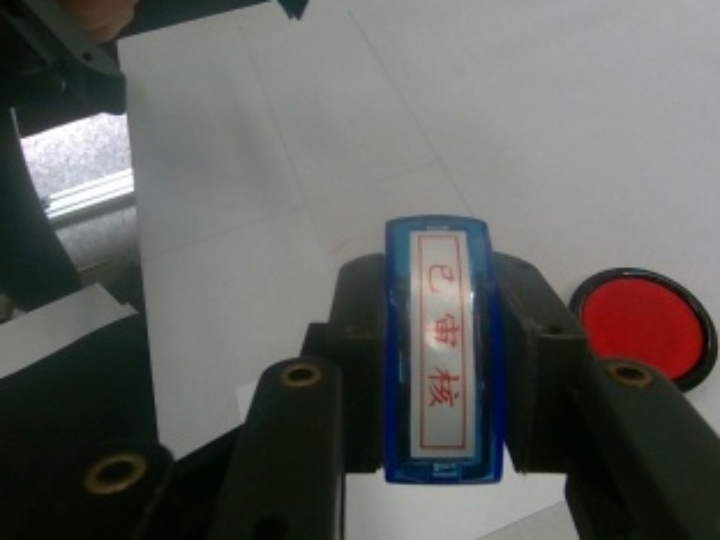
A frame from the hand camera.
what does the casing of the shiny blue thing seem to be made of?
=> it looks like it's made of see-through plastic.
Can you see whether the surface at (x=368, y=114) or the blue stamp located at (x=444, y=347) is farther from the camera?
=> the surface at (x=368, y=114)
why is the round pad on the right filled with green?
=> it's not green, it's red
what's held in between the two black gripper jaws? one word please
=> stamp
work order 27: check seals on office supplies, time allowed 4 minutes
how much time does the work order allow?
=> it allows 4 minutes.
